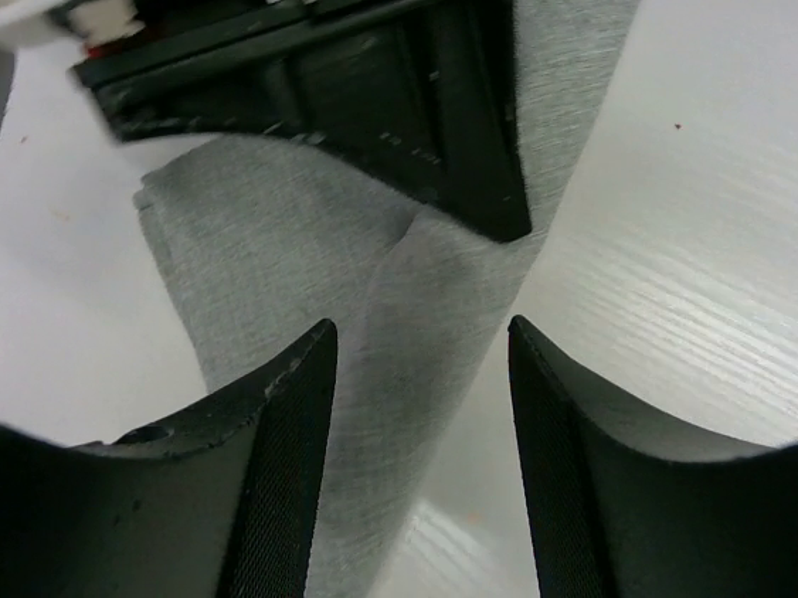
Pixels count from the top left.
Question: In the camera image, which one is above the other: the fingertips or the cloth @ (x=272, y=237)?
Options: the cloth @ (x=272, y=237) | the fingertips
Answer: the cloth @ (x=272, y=237)

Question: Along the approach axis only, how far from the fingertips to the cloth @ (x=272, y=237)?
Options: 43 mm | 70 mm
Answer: 70 mm

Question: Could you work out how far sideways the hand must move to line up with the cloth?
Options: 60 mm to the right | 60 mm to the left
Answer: 60 mm to the left

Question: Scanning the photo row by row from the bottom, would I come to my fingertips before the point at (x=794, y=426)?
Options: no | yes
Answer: no

